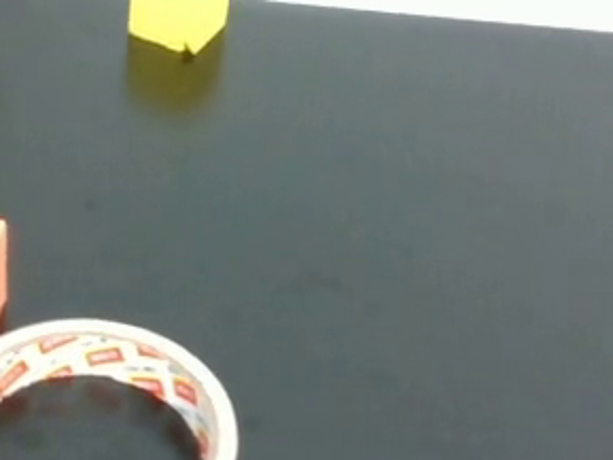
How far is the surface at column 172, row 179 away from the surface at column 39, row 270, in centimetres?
about 8.1 centimeters
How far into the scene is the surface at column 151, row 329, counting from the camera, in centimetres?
about 45.8 centimeters
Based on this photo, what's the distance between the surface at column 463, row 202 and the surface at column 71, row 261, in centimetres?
about 17.3 centimeters
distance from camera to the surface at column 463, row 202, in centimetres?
about 55.3 centimeters
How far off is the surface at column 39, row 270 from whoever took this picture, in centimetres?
about 47.1 centimeters
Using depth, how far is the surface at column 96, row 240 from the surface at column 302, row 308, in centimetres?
about 8.3 centimeters
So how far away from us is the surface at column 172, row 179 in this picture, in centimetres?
about 52.8 centimeters
